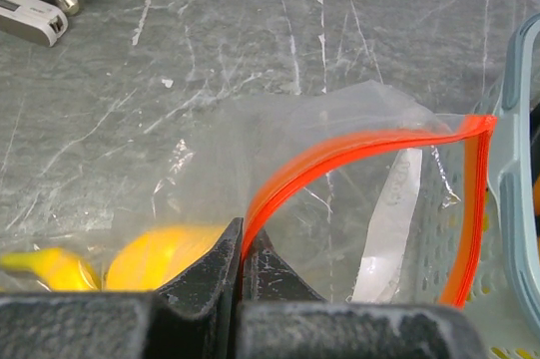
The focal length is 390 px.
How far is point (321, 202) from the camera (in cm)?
39.4
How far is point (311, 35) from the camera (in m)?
0.497
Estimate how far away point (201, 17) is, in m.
0.478
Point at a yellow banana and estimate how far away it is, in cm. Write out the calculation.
Position in the image: (62, 269)
Edge pixels: (17, 253), (100, 286)
Span in the image = sqrt((100 - 17)^2 + (286 - 253)^2) = 89 px
Physical span: about 7.6 cm
Distance = focal length * physical span / span in the image = 390 * 7.6 / 89 = 33.3 cm
